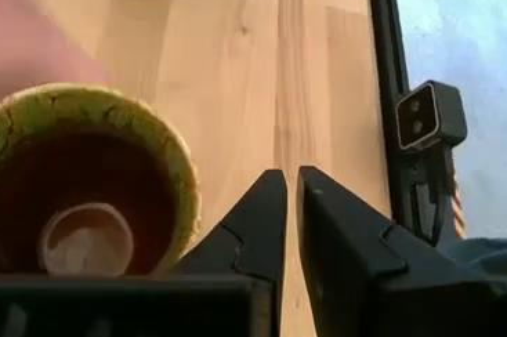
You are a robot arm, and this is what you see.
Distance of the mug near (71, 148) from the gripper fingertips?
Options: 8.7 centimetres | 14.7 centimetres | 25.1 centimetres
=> 14.7 centimetres
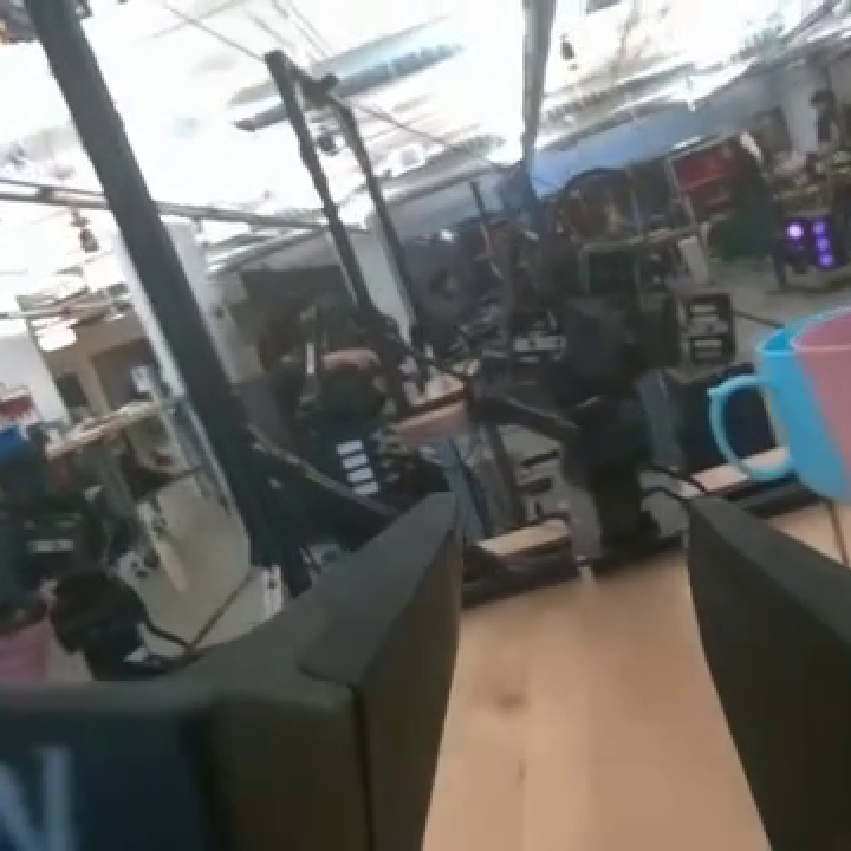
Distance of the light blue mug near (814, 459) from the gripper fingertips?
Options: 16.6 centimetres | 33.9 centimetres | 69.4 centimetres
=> 33.9 centimetres
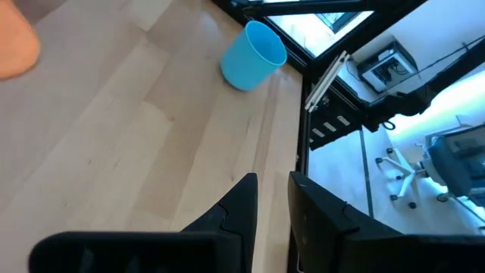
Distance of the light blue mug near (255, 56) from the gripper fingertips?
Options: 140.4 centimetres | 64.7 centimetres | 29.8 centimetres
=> 29.8 centimetres
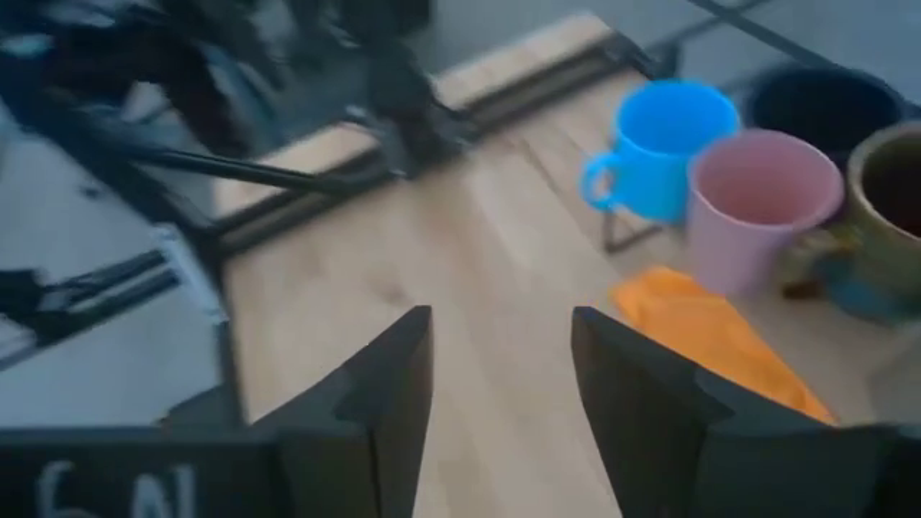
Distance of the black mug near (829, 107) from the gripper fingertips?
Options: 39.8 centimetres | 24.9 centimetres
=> 39.8 centimetres
